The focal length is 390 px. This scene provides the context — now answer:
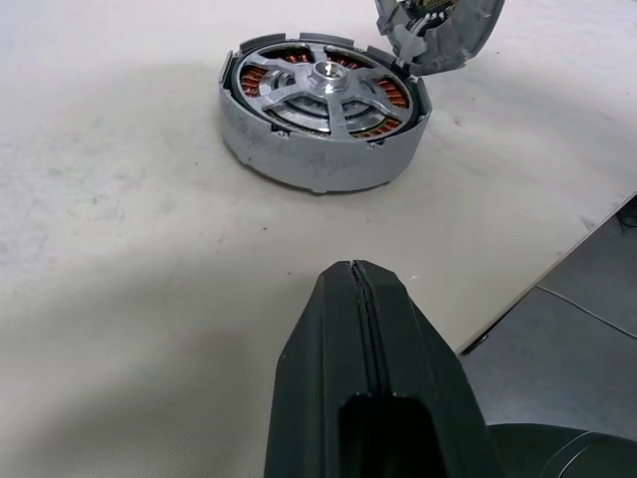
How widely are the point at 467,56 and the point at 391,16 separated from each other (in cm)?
3.7

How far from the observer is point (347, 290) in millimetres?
76

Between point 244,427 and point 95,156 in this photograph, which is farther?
point 95,156

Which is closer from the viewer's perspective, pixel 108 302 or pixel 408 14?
pixel 108 302

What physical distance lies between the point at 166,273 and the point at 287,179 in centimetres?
5.5

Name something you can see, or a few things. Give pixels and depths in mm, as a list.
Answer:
- silver rotor [324,90]: 157 mm

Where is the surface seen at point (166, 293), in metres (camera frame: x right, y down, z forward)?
(-0.043, 0.015, 0.112)

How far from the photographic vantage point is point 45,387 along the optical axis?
0.091 metres

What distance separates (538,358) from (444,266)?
2.861 ft

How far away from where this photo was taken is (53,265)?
4.42 inches

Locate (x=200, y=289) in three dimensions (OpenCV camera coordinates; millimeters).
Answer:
(-34, 14, 114)

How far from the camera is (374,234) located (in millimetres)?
140

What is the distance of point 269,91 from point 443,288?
0.099 metres

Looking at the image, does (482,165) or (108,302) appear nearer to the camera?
(108,302)

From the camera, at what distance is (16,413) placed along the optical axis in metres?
0.086

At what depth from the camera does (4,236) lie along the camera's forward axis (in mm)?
115

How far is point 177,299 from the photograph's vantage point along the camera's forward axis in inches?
4.36

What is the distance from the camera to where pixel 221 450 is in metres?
0.086
